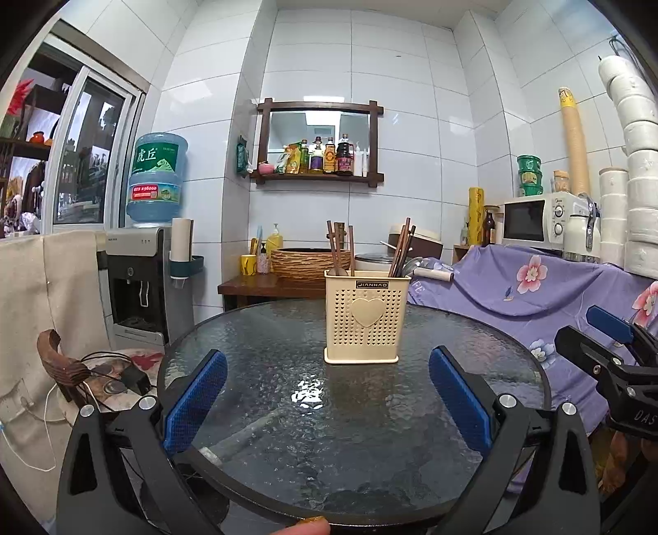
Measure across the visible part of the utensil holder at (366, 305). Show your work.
Physical size ≈ 13.3 cm
Opposite edges: (326, 317), (404, 317)
Size in pixels = 404 - 326 = 78 px
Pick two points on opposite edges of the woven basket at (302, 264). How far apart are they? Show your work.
Physical size ≈ 13.5 cm
Opposite edges: (301, 248), (301, 280)
Size in pixels = 280 - 248 = 32 px
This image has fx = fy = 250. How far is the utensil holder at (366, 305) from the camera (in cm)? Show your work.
Depth = focal length × physical size / size in pixels = 250 × 13.3 / 78 = 42.6 cm
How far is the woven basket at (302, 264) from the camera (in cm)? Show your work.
Depth = focal length × physical size / size in pixels = 250 × 13.5 / 32 = 105.5 cm
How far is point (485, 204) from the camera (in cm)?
133.6
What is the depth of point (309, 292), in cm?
103.6
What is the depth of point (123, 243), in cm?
75.8
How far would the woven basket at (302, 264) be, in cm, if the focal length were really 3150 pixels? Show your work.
Depth = focal length × physical size / size in pixels = 3150 × 13.5 / 32 = 1328.9 cm
